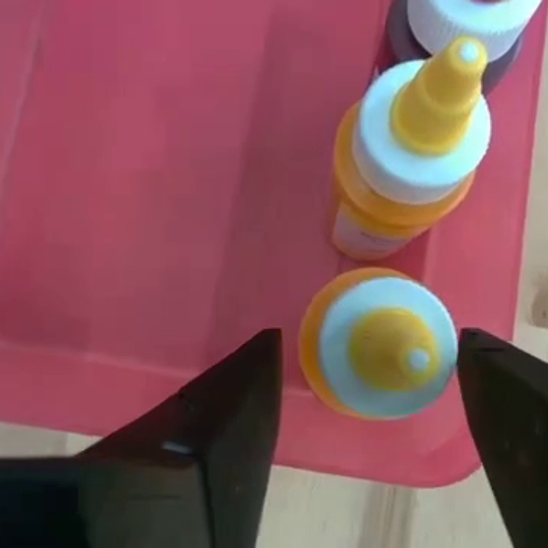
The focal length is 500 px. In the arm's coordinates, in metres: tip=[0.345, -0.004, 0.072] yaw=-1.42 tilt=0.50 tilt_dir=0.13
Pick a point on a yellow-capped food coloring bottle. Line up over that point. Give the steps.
Yellow-capped food coloring bottle: at (378, 341)
Going straight down, the gripper lands at: (381, 358)
Gap right in the picture ≈ -0.002 m
Gap up in the picture ≈ 0.003 m
Picture right, in the arm's axes = (cos(yaw), sin(yaw)) = (cos(-1.42), sin(-1.42)) = (0.150, -0.989)
Picture up, in the arm's axes = (-sin(yaw), cos(yaw)) = (0.989, 0.150)
Move = gap right · picture right + gap up · picture up = -0.002 · (0.150, -0.989) + 0.003 · (0.989, 0.150) = (0.003, 0.002) m
Goal = tip + move = (0.345, -0.004) + (0.003, 0.002) = (0.348, -0.002) m
Distance to move = √(0.003² + 0.002²) = 0.004 m
Already lined up (within 0.02 m)? 0.004 < 0.02, so yes
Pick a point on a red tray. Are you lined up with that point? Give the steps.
Red tray: at (154, 198)
Going straight down, the gripper lands at: (381, 358)
Gap right in the picture ≈ -0.079 m
Gap up in the picture ≈ 0.059 m
Picture right, in the arm's axes = (cos(yaw), sin(yaw)) = (cos(-1.42), sin(-1.42)) = (0.150, -0.989)
Picture up, in the arm's axes = (-sin(yaw), cos(yaw)) = (0.989, 0.150)
Move = gap right · picture right + gap up · picture up = -0.079 · (0.150, -0.989) + 0.059 · (0.989, 0.150) = (0.047, 0.087) m
Goal = tip + move = (0.345, -0.004) + (0.047, 0.087) = (0.392, 0.083) m
Distance to move = √(0.047² + 0.087²) = 0.099 m
Lined up (within 0.02 m)? 0.099 ≥ 0.02, so no
